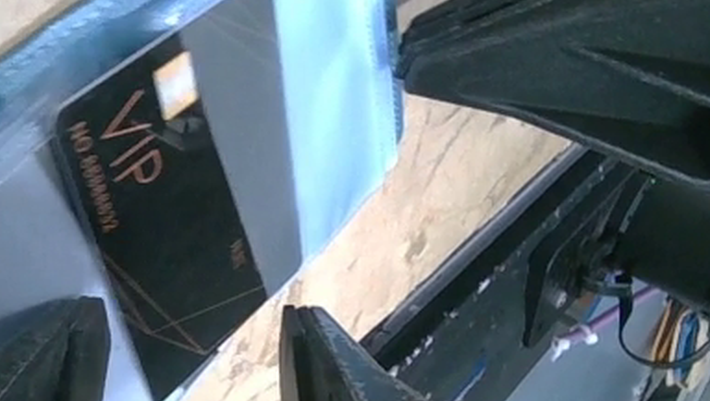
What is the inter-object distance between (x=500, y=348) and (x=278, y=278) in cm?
24.3

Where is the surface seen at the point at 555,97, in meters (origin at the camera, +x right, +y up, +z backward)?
(0.047, 0.025, -0.200)

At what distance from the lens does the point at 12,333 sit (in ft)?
0.44

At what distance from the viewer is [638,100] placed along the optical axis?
0.20 meters

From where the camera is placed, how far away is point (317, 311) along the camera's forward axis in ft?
0.44

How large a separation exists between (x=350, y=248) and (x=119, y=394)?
0.10 metres

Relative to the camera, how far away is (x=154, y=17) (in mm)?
136

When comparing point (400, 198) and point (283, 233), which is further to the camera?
point (400, 198)

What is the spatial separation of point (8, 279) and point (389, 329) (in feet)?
0.65

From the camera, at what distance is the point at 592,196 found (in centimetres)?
43.3

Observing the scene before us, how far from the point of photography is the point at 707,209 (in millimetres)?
444

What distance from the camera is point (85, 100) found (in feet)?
0.42

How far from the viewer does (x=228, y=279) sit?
0.596 feet

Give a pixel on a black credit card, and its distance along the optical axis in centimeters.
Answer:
[178,222], 15.8 centimeters

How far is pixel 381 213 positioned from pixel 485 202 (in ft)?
0.28

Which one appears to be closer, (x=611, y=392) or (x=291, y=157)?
(x=291, y=157)

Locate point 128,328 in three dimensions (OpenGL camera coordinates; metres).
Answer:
(-0.046, -0.026, -0.158)

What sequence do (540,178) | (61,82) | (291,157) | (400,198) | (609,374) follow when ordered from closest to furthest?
(61,82) < (291,157) < (400,198) < (540,178) < (609,374)
